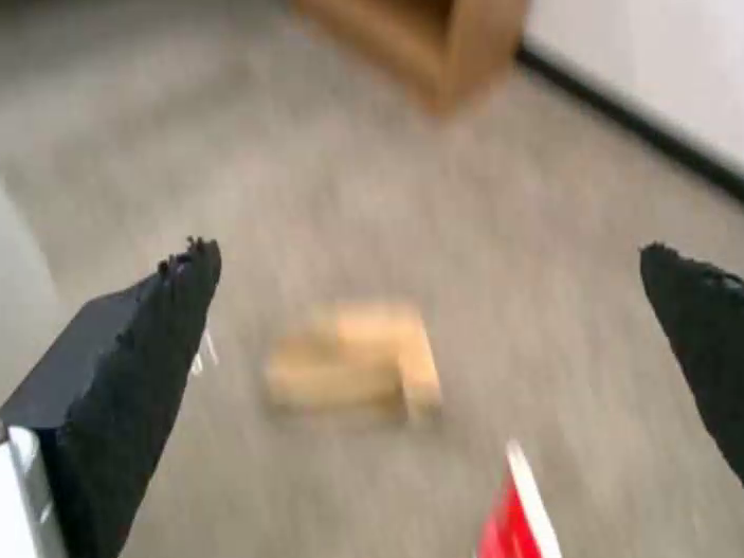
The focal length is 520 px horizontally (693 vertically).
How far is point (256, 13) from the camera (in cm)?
108.1
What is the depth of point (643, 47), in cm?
100.2
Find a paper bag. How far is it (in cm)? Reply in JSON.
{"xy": [357, 366], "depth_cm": 54.9}
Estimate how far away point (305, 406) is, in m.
0.558
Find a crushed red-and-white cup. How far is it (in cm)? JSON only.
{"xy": [516, 535], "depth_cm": 45.3}
